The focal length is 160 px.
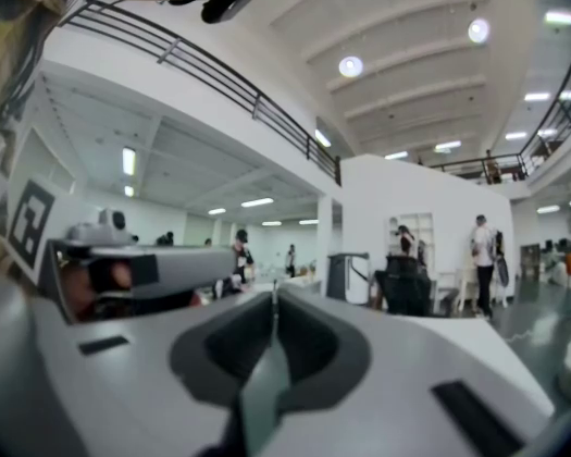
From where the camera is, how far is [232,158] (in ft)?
8.355

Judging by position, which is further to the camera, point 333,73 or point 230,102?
point 333,73

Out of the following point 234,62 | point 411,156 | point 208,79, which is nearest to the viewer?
point 208,79

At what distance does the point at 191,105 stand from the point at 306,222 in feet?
18.748

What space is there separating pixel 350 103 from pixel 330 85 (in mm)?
1095

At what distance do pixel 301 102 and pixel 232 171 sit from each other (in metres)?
2.526

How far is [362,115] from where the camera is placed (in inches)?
191.91

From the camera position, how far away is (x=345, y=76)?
357.3cm

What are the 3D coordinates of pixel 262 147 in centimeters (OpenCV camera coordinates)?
(-30.3, -109.7, 202.6)

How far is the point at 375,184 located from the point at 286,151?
2377 millimetres

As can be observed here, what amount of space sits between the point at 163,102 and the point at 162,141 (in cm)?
115.7

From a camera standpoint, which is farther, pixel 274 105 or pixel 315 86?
pixel 315 86

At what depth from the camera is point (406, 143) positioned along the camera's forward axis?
575.0 cm

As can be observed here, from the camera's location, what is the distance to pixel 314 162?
3.383 m

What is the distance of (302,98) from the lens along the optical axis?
3.402 m

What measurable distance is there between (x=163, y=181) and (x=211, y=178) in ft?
4.474

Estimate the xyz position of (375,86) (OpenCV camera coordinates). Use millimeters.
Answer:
(2948, -4343, 3679)

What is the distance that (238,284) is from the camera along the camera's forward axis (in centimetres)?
211.1

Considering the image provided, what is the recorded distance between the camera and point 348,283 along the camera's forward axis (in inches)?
99.11

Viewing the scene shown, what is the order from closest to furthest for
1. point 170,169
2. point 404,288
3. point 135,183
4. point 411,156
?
point 404,288
point 170,169
point 135,183
point 411,156

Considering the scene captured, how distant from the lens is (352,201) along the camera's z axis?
382.7 centimetres

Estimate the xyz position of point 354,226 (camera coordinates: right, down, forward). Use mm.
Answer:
(1614, -20, 3725)

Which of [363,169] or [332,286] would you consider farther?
[363,169]
